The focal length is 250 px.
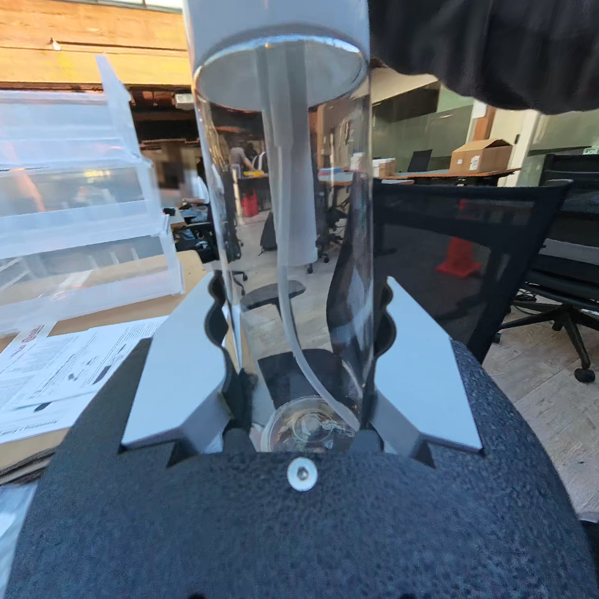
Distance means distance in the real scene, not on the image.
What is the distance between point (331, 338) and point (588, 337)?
7.397 feet

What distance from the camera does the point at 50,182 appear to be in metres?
0.508

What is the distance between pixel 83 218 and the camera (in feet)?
1.801

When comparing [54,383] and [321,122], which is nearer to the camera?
[321,122]

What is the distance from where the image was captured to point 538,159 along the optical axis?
4.537m

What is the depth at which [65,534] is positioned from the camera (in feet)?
0.147

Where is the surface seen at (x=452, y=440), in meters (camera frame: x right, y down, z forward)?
(0.036, 0.033, 0.059)

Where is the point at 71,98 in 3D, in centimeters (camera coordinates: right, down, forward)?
(-41.5, -36.6, 45.8)

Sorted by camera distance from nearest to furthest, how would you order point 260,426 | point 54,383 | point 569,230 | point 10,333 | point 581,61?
point 260,426, point 581,61, point 54,383, point 10,333, point 569,230

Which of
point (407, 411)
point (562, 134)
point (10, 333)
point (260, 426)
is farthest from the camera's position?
point (562, 134)

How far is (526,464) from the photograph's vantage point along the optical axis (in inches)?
2.17

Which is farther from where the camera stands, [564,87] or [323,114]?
[564,87]

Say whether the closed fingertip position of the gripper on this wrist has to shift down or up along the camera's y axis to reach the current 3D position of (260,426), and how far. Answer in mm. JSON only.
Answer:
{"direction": "down", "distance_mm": 71}

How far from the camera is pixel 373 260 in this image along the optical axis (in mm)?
670

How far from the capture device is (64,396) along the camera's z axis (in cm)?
40.7

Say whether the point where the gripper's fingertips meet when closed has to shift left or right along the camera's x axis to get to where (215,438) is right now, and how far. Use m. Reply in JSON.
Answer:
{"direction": "left", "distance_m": 0.024}

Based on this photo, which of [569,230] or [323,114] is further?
[569,230]

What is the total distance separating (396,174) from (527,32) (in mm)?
5032

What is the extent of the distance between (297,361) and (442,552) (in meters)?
0.063

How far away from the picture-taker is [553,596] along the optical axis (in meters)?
0.039

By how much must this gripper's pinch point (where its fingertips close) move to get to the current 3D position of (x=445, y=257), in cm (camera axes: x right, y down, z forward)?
(29.0, -6.8, 34.6)

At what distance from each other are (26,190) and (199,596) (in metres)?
0.744

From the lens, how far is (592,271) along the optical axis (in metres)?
1.158

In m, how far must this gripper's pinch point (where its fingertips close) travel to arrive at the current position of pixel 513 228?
0.430

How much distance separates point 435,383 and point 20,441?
525 mm

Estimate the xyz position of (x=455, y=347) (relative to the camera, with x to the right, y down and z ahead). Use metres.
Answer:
(0.053, 0.016, 0.085)

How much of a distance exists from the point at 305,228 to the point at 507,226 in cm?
47.2
